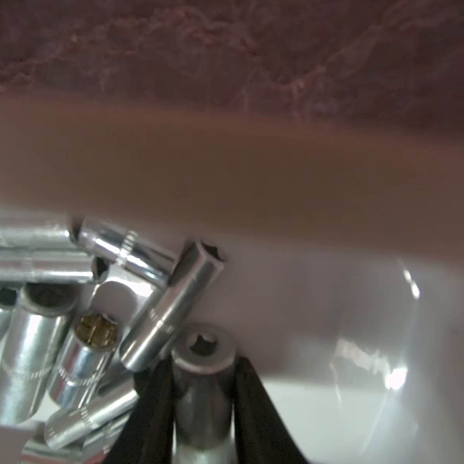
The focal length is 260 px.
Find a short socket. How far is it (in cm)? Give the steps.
Location: (89, 345)
Endpoints: (63, 407), (103, 314)
Apparent span = √((103 - 63)² + (407 - 314)²) = 101 px
Physical span ≈ 3.6 cm
Depth = focal length · physical span / apparent span = 260 · 3.6 / 101 = 9.3 cm
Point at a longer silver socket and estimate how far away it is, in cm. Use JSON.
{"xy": [40, 318], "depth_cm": 8.0}
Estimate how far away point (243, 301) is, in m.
0.091
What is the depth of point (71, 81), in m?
0.077
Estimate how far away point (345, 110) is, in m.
0.072
